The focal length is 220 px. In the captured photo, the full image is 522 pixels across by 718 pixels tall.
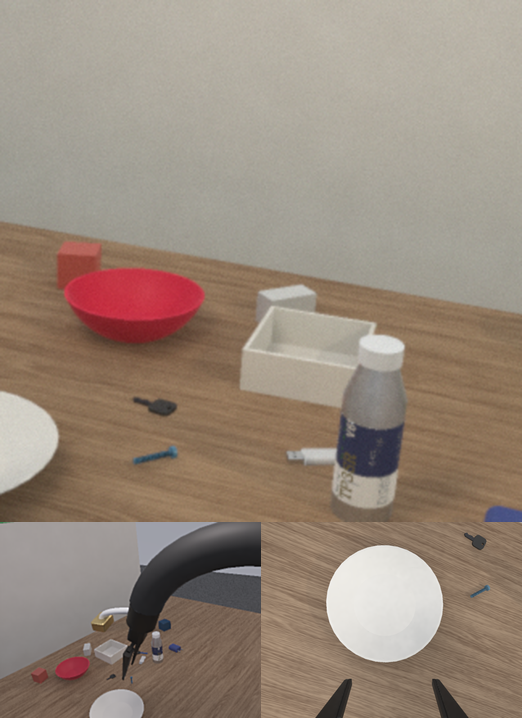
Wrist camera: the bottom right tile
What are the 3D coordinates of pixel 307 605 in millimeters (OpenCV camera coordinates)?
(-124, -21, 322)

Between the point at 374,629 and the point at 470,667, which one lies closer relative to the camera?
the point at 374,629

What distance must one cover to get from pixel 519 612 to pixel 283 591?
0.378m

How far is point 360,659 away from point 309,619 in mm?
96

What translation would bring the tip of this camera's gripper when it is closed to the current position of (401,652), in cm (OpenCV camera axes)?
(1.4, 0.9, 17.9)

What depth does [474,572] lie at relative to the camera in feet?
1.175

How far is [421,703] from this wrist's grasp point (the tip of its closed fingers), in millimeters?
225

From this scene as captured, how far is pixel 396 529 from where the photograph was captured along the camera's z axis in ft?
1.126

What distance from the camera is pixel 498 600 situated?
36.2cm

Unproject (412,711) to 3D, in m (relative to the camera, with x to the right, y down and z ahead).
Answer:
(0.032, 0.142, 0.336)

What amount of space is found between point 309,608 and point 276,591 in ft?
0.170

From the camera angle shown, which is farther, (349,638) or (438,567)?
(438,567)

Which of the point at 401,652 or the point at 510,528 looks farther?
the point at 510,528

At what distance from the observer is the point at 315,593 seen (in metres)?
0.324

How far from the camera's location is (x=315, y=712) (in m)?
0.318

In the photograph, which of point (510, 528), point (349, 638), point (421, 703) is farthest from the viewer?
point (510, 528)

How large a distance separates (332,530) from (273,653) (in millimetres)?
201

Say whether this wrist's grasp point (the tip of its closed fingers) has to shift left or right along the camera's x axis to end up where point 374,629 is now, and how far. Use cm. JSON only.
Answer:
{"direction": "left", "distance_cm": 2.7}

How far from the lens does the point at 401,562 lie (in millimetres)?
328

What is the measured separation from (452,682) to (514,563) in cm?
22.5

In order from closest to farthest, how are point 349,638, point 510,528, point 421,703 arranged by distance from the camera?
1. point 349,638
2. point 421,703
3. point 510,528

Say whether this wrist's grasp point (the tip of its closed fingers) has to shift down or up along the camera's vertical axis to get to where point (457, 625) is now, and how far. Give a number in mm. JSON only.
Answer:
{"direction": "up", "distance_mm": 29}

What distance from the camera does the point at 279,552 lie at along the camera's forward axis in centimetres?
31.9

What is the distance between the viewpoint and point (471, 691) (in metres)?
0.350

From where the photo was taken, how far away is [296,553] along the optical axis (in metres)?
0.322

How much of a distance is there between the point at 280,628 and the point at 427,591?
223 millimetres

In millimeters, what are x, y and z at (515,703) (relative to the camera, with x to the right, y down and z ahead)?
(205, 137, 359)
